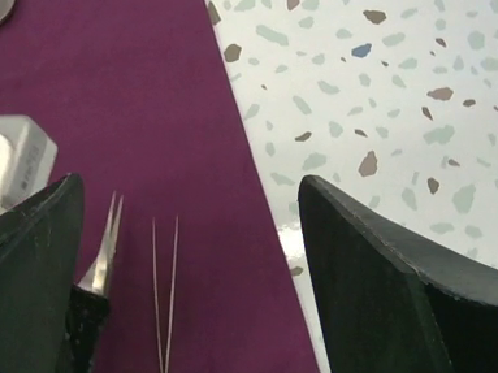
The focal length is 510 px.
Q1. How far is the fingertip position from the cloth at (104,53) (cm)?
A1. 31.1 centimeters.

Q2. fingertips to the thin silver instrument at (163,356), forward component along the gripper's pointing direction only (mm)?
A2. 18 millimeters.

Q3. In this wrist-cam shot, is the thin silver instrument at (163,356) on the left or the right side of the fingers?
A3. Left.

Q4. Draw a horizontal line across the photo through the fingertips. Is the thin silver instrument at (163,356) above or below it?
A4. Below.

